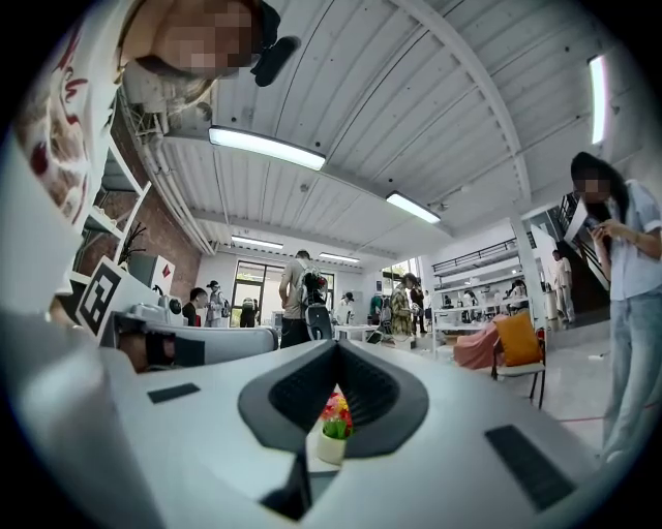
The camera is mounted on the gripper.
Prompt: The surface at (278, 269) vs the surface at (348, 212): how much deeper into the scene is the first in feet?
Response: 7.9 feet

Prompt: The surface at (439, 352) vs the surface at (242, 160): how much deeper into the scene is the first in feet?
Response: 2.8 feet

Prompt: the surface at (216, 200) vs the surface at (366, 185), which is further away
Response: the surface at (216, 200)

Prompt: The surface at (415, 187) — depth in feet?
Response: 7.3 feet

Prompt: what's the real distance the surface at (415, 187) to the surface at (216, 200)
I need it in feet.
Response: 11.9 feet

Prompt: If I drew a straight line from the surface at (278, 269) to the surface at (242, 160), how long would it be in feet?
Response: 13.2 feet

